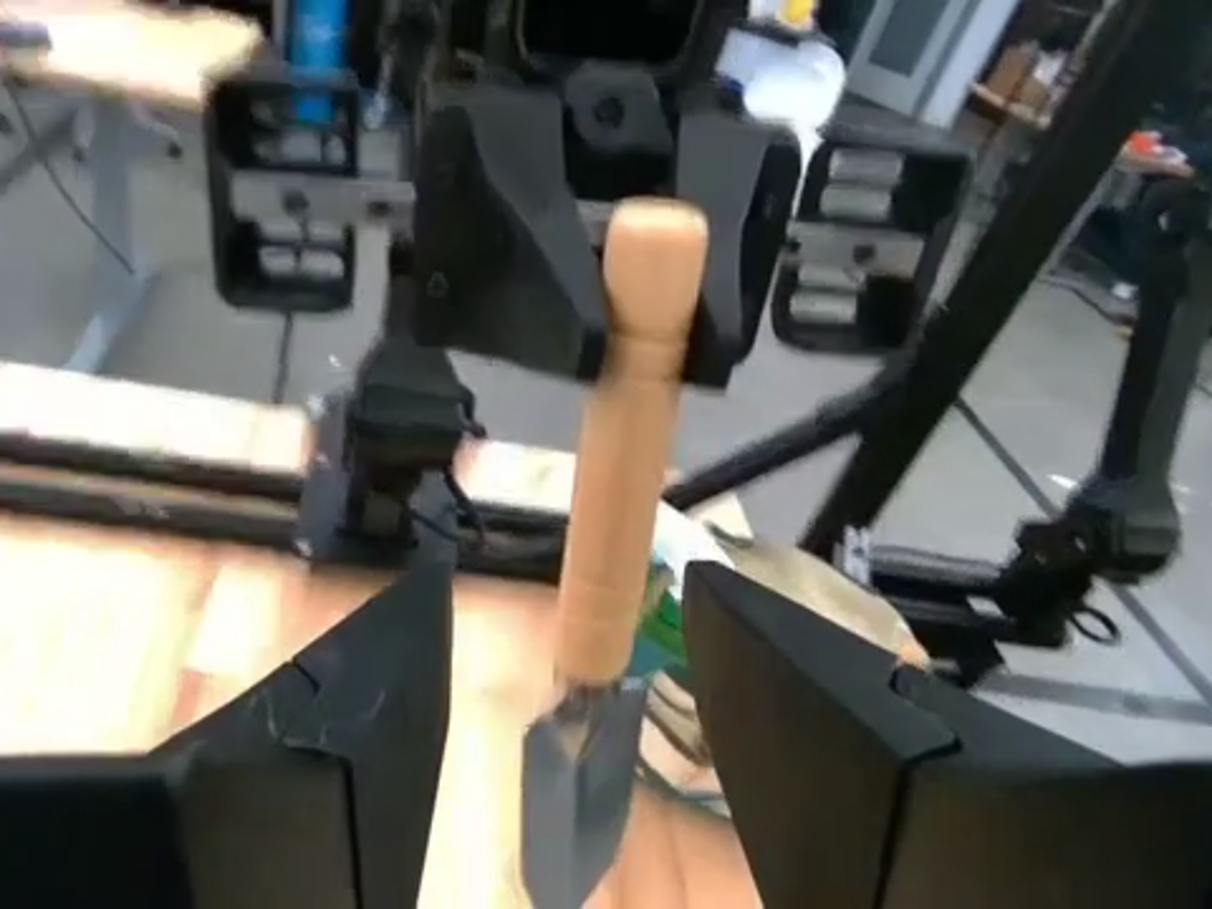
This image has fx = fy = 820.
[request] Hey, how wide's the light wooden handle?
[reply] About 1.6 cm.
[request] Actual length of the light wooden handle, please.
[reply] About 9.4 cm.
